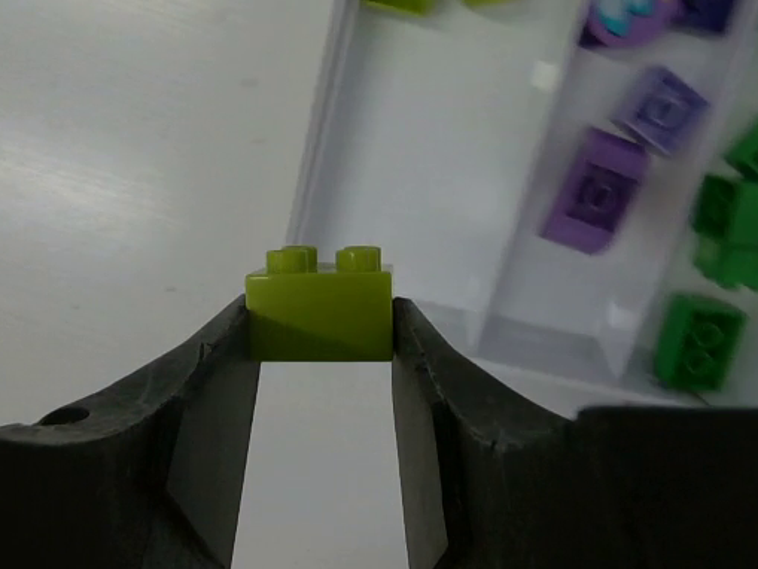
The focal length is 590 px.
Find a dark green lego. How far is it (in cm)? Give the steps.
Pixel: (702, 328)
Opposite edges: (682, 389), (712, 300)
Size in pixels = √((712 − 682)² + (389 − 300)²) = 94 px
Physical size ≈ 5.1 cm
Distance = focal length × physical size ÷ size in pixels = 590 × 5.1 ÷ 94 = 32.0 cm
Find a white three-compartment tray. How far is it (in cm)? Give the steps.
Pixel: (457, 112)
Opposite edges: (309, 145), (725, 145)
Size in pixels = 725 − 309 = 416 px
Physical size ≈ 22.0 cm
Distance = focal length × physical size ÷ size in pixels = 590 × 22.0 ÷ 416 = 31.2 cm
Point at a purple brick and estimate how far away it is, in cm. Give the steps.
Pixel: (606, 175)
Opposite edges: (573, 247), (622, 139)
Size in pixels = √((622 − 573)² + (247 − 139)²) = 119 px
Physical size ≈ 5.9 cm
Distance = focal length × physical size ÷ size in pixels = 590 × 5.9 ÷ 119 = 29.3 cm
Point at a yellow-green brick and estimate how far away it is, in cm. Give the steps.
Pixel: (314, 312)
Opposite edges: (246, 303), (390, 303)
Size in pixels = 390 − 246 = 144 px
Physical size ≈ 3.4 cm
Distance = focal length × physical size ÷ size in pixels = 590 × 3.4 ÷ 144 = 13.9 cm
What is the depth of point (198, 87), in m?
0.304
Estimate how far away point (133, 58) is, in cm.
30.0
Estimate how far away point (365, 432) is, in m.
0.358
